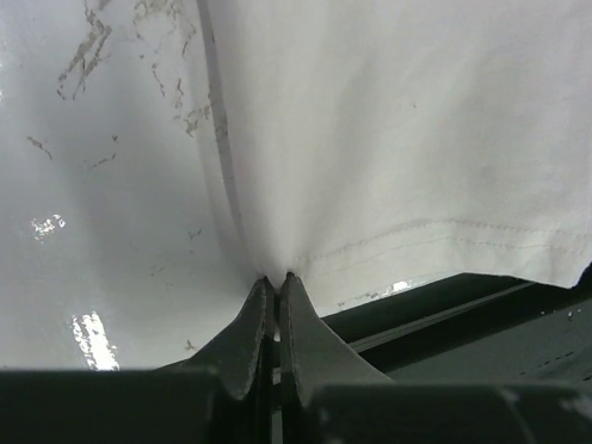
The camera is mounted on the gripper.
What is the distance between the camera and the point at column 394, row 176, in mm? Format: JSON
Answer: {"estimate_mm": 143}
How far into the scene is the point at column 202, row 215, counting from the camera, in mm? Format: JSON
Answer: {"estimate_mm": 130}
How far is the point at column 26, row 32 from me, looking through this camera, in mm? Format: JSON
Answer: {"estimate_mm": 95}
Work out whether the point at column 441, row 153 or the point at column 532, row 439 is the more distant one. Format: JSON
Answer: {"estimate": "point at column 441, row 153"}
quick check: the point at column 466, row 269 or the point at column 82, row 119 closer to cam? Format: JSON
Answer: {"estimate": "point at column 82, row 119"}
Taking depth into account, what's the distance between the point at column 26, row 32 and the point at column 202, row 215, in mm? Format: JSON
Answer: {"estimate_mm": 59}
Let me check the distance from the point at column 441, row 153 to the point at column 394, row 176. In mm, please. Format: JSON
Answer: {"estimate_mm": 17}
